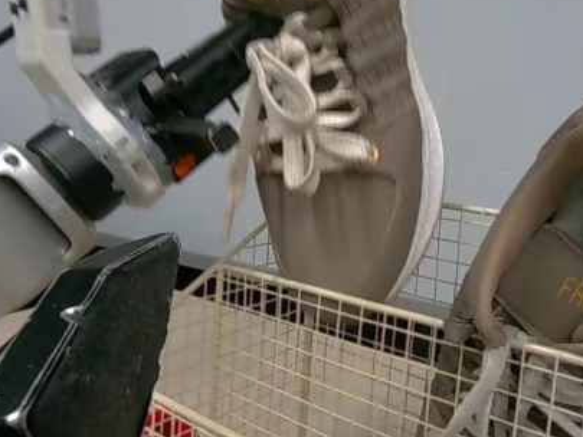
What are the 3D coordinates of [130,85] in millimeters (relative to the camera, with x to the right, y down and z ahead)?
(-68, -56, 241)

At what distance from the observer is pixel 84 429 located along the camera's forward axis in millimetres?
68

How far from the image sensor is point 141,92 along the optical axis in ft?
0.79

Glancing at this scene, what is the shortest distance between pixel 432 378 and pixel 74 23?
0.643 feet

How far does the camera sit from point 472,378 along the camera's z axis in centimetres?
22.5

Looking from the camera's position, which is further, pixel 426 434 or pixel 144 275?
pixel 426 434

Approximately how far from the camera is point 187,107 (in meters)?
0.25

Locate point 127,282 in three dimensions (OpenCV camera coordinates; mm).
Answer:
(-23, 9, 81)

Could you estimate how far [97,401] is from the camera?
0.07m

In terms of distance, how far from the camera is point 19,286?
227mm

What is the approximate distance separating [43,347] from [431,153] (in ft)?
0.61

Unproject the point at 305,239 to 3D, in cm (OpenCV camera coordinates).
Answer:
(0.7, 1.0, 26.4)

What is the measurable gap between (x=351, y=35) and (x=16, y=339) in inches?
7.37

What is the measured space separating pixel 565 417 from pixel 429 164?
10.8cm

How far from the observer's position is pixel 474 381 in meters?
0.22

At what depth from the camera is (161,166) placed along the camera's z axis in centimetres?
24.0

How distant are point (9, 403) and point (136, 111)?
0.19 meters

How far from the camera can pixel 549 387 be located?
0.661 ft

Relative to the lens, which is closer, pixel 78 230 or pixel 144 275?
pixel 144 275

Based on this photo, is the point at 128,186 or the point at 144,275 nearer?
the point at 144,275

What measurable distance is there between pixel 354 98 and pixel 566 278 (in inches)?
4.28
